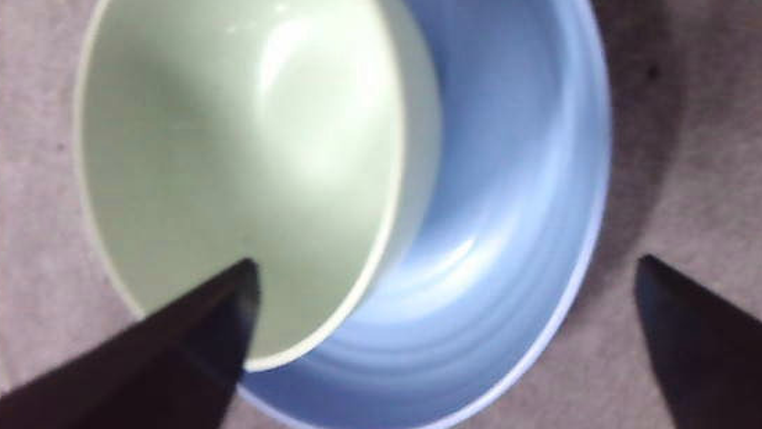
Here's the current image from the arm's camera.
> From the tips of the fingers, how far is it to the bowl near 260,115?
0.148 m.
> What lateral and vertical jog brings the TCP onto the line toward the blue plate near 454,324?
Adjust 0.002 m to the right and 0.063 m down.
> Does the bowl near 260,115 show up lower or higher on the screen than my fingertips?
In the picture, the bowl near 260,115 appears higher than the fingertips.
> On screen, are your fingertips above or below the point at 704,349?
In the picture, the fingertips are above the point at 704,349.
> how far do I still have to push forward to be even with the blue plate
Estimated 0.064 m.
